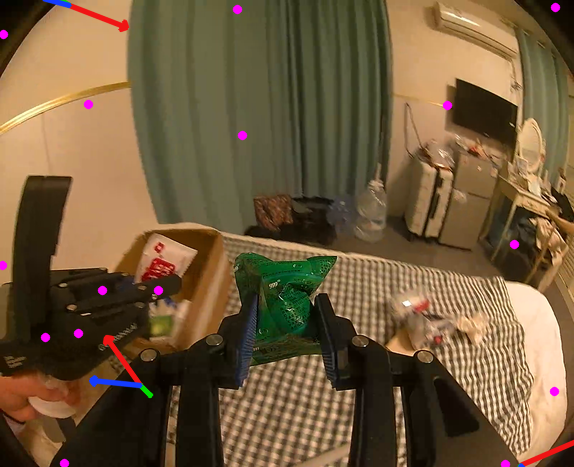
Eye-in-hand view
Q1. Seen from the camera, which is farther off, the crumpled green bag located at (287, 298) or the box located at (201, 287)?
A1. Of the crumpled green bag located at (287, 298) and the box located at (201, 287), the camera is farther from the box.

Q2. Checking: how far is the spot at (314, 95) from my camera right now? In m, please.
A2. The distance from the camera to the spot at (314, 95) comes out to 1.682 meters.

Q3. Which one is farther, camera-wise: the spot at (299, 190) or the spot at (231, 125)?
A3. Measured from the camera, the farther of the spot at (299, 190) and the spot at (231, 125) is the spot at (299, 190).

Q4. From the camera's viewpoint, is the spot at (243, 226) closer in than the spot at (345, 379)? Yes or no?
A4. no

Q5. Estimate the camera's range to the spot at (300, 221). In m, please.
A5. The spot at (300, 221) lies at roughly 1.762 meters from the camera.

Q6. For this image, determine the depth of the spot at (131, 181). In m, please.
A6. The depth of the spot at (131, 181) is 0.580 meters.

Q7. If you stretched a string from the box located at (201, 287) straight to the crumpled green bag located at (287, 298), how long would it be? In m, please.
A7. A string stretched from the box located at (201, 287) to the crumpled green bag located at (287, 298) would measure 0.270 meters.

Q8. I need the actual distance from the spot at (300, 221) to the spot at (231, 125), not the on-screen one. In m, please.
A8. The vector from the spot at (300, 221) to the spot at (231, 125) has a length of 0.923 meters.

